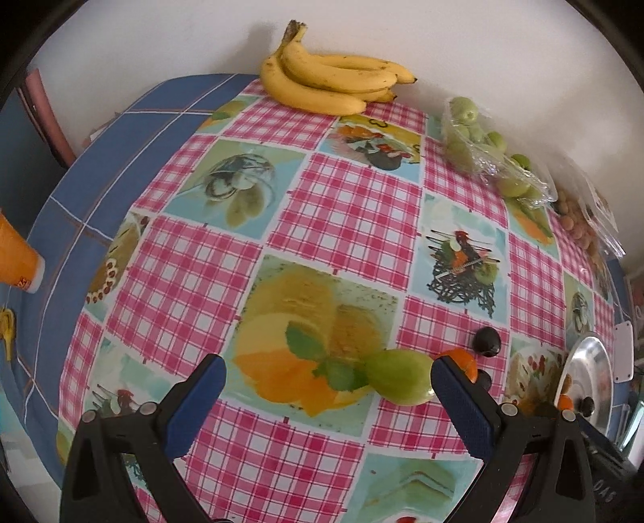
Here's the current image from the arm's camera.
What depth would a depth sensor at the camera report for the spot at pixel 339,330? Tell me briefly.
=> The spot at pixel 339,330 has a depth from the camera of 7.0 inches.
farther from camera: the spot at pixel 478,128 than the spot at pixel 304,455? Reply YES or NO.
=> YES.
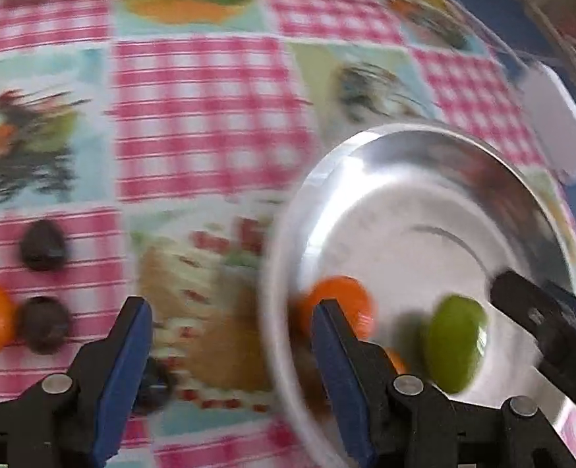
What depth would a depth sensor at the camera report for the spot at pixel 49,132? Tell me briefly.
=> The spot at pixel 49,132 has a depth from the camera of 7.7 inches.
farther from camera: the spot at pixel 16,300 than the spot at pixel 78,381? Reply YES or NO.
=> YES.
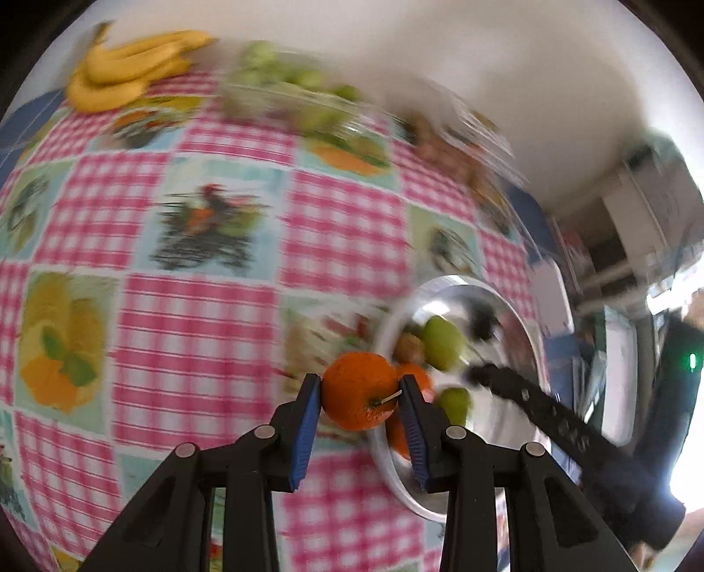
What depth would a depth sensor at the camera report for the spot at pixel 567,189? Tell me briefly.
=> The spot at pixel 567,189 has a depth from the camera of 17.9 inches.
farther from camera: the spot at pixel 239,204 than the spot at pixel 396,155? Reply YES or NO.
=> NO.
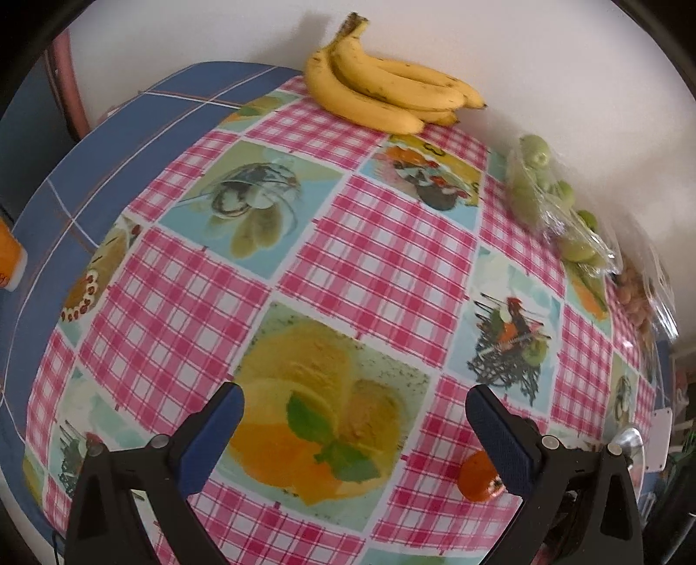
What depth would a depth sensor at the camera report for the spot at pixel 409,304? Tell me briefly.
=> The spot at pixel 409,304 has a depth from the camera of 7.0 inches.
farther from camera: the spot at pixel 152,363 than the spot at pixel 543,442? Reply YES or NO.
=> YES.
